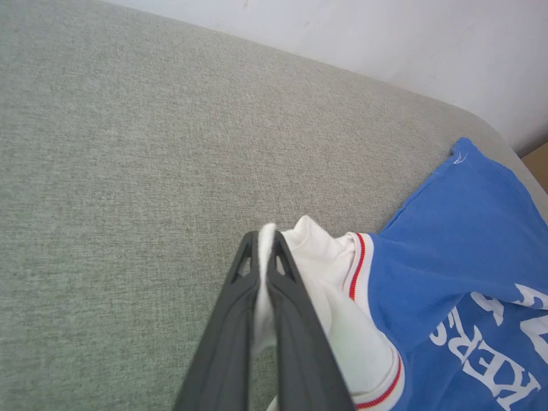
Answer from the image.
Tell me the distance from the viewpoint to pixel (298, 62).
Options: 33 cm | 51 cm
33 cm
Depth estimate for the pale wall at pixel (424, 40), please.
Options: 106 cm | 27 cm | 54 cm | 14 cm
54 cm
distance camera pixel (507, 319)
Options: 45 cm | 23 cm | 87 cm
23 cm
Where along the depth axis is pixel (75, 350), counting from the camera?
Options: 7 cm | 12 cm | 19 cm
12 cm
Which has the lower depth value, pixel (137, 274) or pixel (315, 196)?
Options: pixel (137, 274) | pixel (315, 196)
pixel (137, 274)
What's the z-distance of pixel (159, 245) from the camera?
Options: 31 cm | 15 cm
15 cm
Q: distance between the pale wall at pixel (424, 40) and pixel (137, 274)?
Options: 64 cm | 115 cm
64 cm
Please determine how far apart pixel (234, 25) and pixel (507, 319) are.
Options: 30 cm | 87 cm | 51 cm
51 cm
